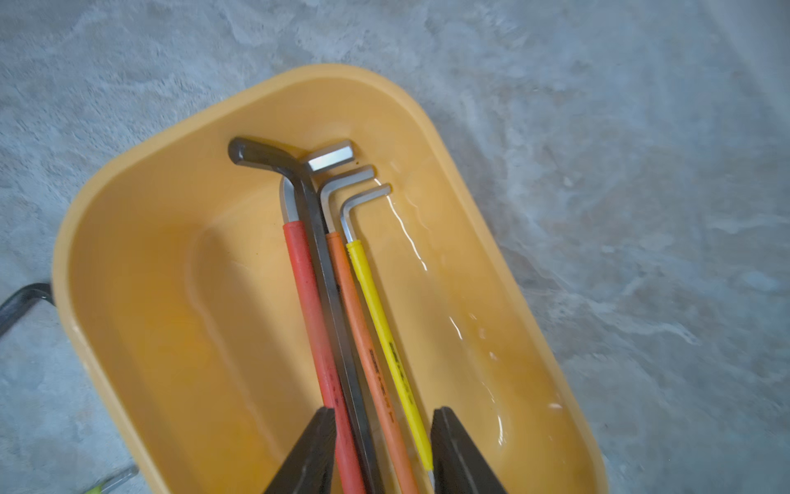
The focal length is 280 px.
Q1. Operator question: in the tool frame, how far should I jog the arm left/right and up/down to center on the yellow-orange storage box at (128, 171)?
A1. left: 4.1 inches, up: 2.6 inches

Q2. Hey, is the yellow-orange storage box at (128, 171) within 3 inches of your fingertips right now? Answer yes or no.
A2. no

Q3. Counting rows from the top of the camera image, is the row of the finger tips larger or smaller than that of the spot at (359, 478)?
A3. smaller

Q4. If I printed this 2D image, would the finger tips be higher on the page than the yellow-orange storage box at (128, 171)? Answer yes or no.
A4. no

